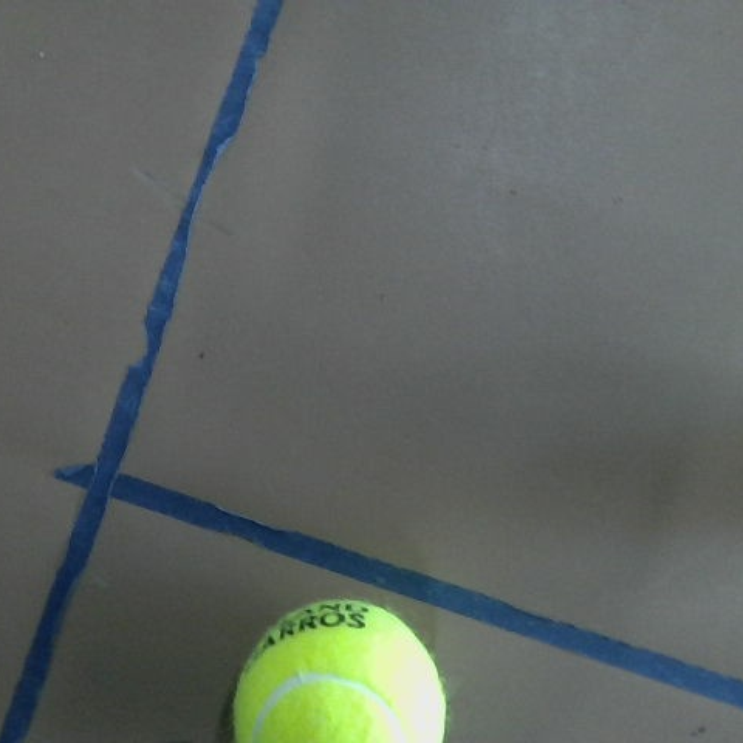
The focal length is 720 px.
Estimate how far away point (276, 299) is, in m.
0.281
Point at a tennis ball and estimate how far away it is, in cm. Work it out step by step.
Location: (339, 674)
Endpoints: (243, 671), (435, 671)
Span in pixels = 435 − 243 = 192 px
Actual span ≈ 6.2 cm
Distance from the camera = focal length × actual span / span in pixels = 720 × 6.2 / 192 = 23.2 cm
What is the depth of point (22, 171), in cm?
28.6
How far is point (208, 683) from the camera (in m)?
0.271
